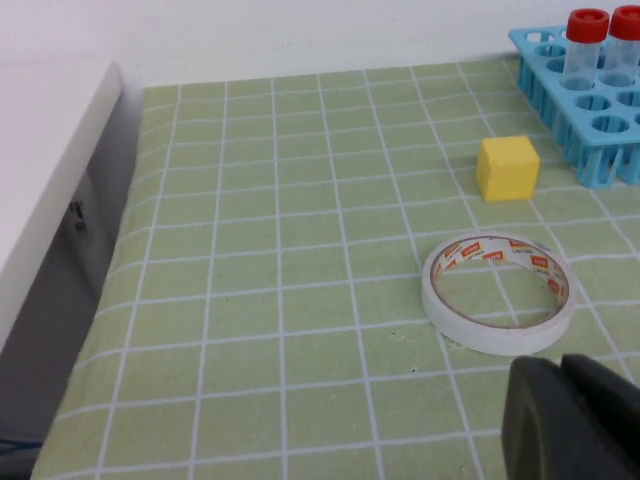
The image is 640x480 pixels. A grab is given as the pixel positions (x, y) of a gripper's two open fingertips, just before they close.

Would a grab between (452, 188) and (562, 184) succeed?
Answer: Yes

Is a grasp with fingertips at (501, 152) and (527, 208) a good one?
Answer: Yes

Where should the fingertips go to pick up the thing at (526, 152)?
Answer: [[466, 182], [542, 176]]

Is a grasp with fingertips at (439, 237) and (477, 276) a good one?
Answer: Yes

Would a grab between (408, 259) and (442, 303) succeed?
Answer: No

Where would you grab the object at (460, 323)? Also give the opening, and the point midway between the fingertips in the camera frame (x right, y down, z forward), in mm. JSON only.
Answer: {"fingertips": [[537, 301], [593, 310]], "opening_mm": 33, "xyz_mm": [153, 38, 385]}

